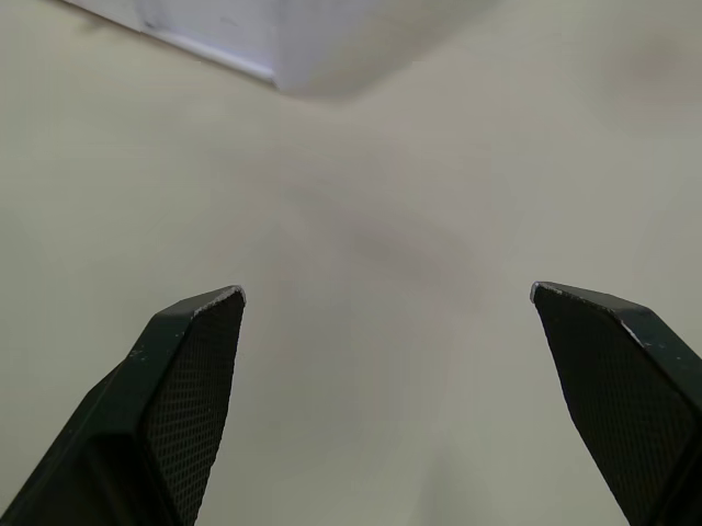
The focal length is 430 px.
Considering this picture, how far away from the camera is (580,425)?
0.271 ft

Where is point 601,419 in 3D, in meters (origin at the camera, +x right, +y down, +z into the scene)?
(0.044, 0.028, 0.075)

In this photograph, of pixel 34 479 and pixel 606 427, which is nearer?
pixel 34 479

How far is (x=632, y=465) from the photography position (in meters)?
0.067

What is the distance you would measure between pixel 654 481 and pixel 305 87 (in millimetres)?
284

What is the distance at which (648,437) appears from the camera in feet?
0.209

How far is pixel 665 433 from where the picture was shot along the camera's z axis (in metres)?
0.060

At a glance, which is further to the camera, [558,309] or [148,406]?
[558,309]

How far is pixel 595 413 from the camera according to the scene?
77 mm

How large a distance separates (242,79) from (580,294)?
0.277 meters

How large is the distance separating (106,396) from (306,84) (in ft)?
0.895

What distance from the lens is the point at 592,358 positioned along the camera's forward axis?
3.05 inches

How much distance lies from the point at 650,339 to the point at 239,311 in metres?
0.077

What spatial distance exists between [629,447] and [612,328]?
0.062ft

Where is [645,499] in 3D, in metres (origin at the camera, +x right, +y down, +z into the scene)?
(0.045, 0.037, 0.065)

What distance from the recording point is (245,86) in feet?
0.961

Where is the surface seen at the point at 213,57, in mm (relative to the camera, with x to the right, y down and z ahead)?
(-95, -138, 295)

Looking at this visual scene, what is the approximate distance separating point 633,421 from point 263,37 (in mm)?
275

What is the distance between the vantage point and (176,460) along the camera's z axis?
63mm

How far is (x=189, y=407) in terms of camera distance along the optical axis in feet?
0.222

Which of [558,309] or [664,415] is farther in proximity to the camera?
[558,309]
